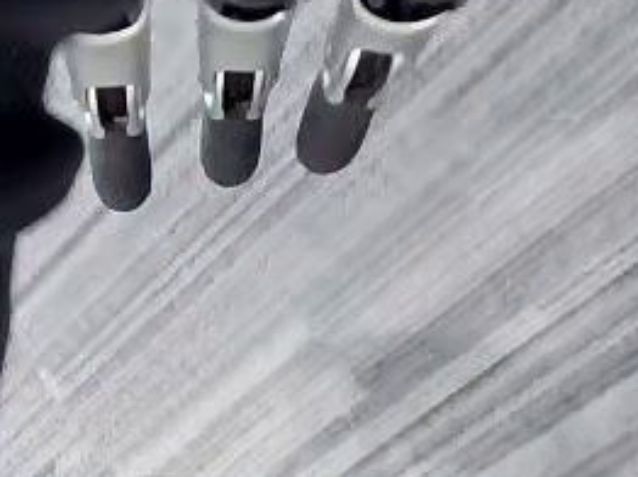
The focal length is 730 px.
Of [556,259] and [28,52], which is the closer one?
[28,52]

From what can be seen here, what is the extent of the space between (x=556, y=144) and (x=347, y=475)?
0.906 ft

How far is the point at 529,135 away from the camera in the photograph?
1.854 ft

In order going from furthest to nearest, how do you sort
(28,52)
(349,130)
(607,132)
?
(607,132), (349,130), (28,52)

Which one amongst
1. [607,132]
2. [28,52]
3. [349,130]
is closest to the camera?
[28,52]

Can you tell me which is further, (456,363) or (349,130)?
(456,363)

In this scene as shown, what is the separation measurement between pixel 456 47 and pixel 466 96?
1.33 inches

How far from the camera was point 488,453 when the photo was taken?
0.575 metres

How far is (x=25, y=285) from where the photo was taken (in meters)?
0.600

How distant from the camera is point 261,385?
0.576 metres

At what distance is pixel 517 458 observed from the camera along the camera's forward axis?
0.579 m

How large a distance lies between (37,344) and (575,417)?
0.424 metres

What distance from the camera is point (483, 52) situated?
1.858 feet

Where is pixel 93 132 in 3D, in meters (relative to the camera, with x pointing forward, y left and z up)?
(0.153, 0.047, 0.023)

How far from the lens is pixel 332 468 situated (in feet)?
1.877

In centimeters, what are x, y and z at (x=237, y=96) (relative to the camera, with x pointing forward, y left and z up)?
(16.2, 1.8, 3.0)

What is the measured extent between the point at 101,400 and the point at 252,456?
0.136m

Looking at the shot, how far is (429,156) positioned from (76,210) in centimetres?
27.4

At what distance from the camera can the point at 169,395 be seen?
0.583 meters

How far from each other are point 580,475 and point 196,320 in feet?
1.001

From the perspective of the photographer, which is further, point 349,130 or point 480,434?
point 480,434

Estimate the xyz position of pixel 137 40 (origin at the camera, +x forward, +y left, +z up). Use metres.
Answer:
(0.139, 0.034, 0.037)

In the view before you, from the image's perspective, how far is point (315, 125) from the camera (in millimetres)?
166
